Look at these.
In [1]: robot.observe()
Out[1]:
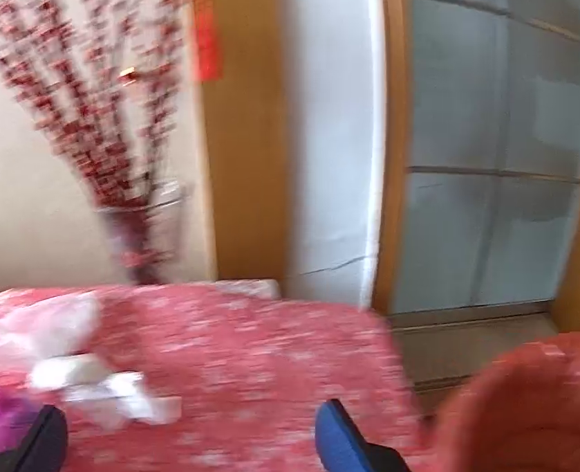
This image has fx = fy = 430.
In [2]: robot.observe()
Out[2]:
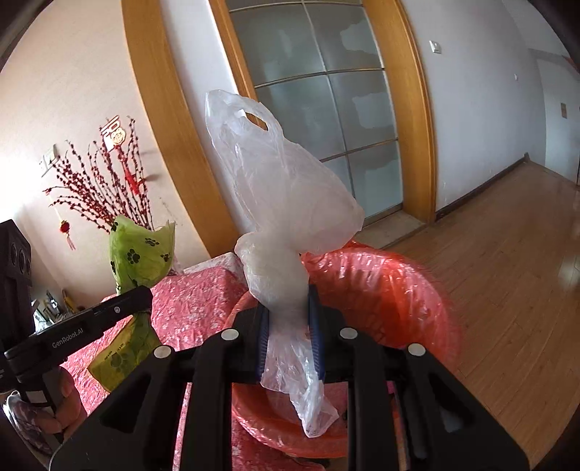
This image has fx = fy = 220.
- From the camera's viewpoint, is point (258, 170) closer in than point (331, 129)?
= yep
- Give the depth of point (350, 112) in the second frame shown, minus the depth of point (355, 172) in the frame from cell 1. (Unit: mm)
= 284
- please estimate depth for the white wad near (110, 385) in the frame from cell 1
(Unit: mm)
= 233
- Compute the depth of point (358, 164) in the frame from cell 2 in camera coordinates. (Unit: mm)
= 1341
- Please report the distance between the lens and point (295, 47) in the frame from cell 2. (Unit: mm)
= 902
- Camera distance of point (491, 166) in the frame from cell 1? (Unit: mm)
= 1271
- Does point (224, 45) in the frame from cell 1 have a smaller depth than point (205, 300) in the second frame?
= nope
